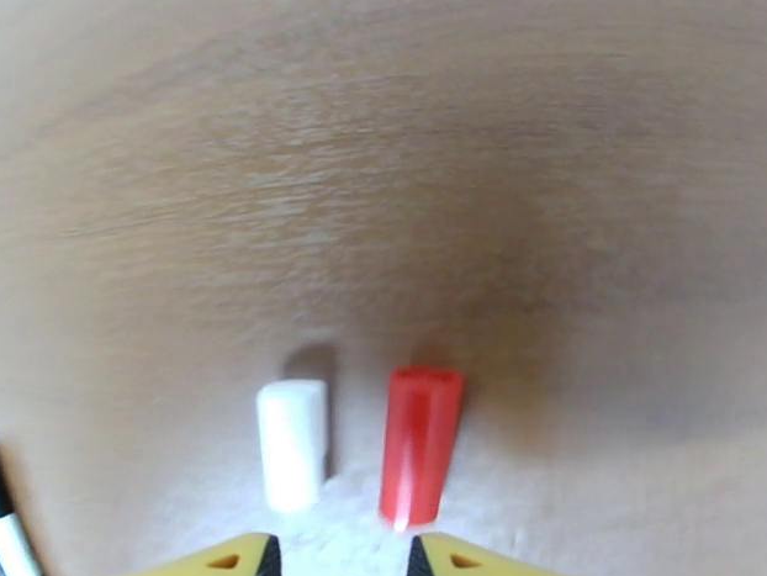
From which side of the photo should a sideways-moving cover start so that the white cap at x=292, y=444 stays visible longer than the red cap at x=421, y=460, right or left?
Right.
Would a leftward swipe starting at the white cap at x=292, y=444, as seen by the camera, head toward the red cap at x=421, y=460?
No.
